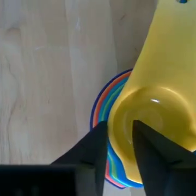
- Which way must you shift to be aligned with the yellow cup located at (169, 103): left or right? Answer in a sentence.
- From the hand's current position, the yellow cup located at (169, 103) is to the right.
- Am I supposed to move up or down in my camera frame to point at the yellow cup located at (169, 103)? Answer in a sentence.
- In the wrist camera image, pointing straight at the yellow cup located at (169, 103) requires the gripper to move up.
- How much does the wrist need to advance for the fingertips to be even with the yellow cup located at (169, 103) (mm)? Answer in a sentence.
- In the gripper's forward direction, the gap from the tips to the yellow cup located at (169, 103) measures 9 mm.
